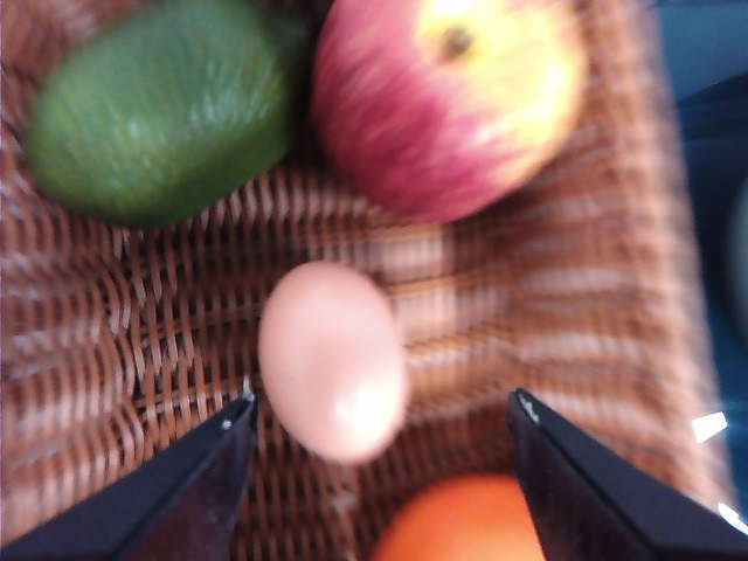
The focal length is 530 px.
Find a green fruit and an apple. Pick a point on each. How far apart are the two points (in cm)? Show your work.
Green fruit: at (159, 111), depth ≈ 12.7 cm
Apple: at (450, 101), depth ≈ 12.1 cm
Difference across the image ≈ 6.9 cm
Depth difference = 12.7 − 12.1 = 0.6 cm
Distance = √(difference across the image² + depth difference²) = √(6.9² + 0.6²) = 6.9 cm
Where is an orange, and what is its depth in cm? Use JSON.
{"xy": [462, 519], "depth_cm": 14.7}
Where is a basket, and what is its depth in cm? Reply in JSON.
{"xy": [105, 350], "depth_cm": 16.3}
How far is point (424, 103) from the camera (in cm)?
12.1
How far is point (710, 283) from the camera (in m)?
0.213
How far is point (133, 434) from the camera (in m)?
0.169
